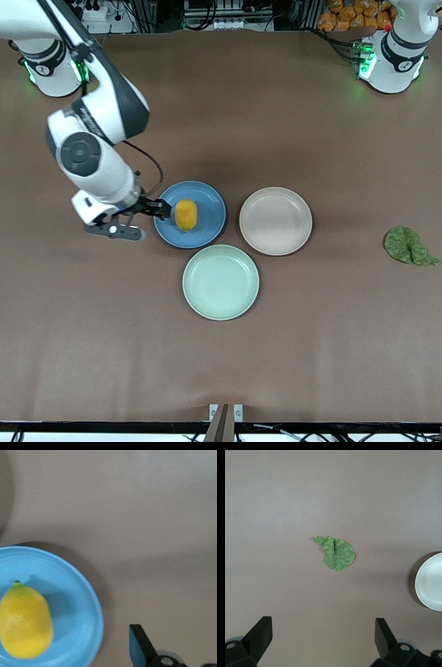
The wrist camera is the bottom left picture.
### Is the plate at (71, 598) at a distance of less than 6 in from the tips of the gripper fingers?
yep

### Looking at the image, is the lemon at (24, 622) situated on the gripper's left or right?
left

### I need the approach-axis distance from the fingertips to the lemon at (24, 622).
6.9 cm

